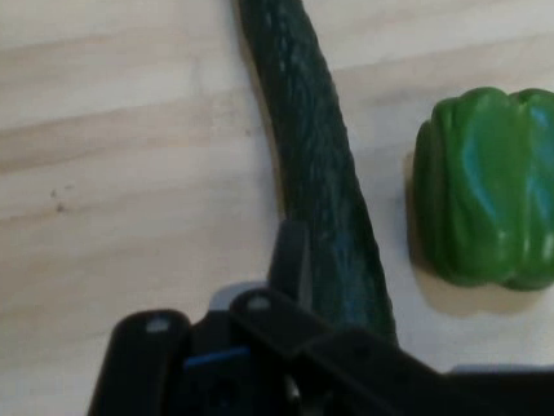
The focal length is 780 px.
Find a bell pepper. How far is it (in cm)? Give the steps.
Pixel: (504, 186)
Edge pixels: (497, 284), (506, 93)
Apparent span = sqrt((506 - 497)**2 + (284 - 93)**2) = 191 px
Actual span ~ 8.1 cm
Depth = focal length * actual span / apparent span = 780 * 8.1 / 191 = 33.1 cm
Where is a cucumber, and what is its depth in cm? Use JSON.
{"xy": [301, 106], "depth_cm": 36.4}
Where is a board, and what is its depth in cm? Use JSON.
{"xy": [88, 119], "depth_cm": 39.6}
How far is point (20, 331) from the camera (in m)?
0.348
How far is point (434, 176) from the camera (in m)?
0.337
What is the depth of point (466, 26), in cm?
42.5
